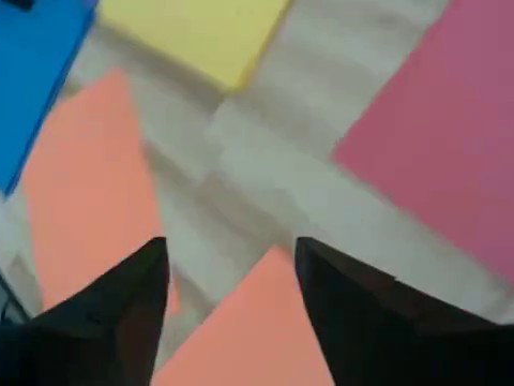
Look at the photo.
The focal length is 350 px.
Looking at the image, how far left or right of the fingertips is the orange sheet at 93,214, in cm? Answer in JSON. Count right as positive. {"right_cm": -15.4}
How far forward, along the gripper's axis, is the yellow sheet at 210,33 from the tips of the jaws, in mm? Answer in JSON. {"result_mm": 304}
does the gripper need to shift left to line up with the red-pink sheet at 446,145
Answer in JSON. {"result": false}
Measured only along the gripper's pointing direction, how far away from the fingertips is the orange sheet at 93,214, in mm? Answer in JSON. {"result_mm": 308}
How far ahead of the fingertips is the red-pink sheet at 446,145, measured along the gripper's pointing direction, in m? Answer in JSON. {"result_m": 0.162}
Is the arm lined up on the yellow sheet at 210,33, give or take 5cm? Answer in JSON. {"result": false}
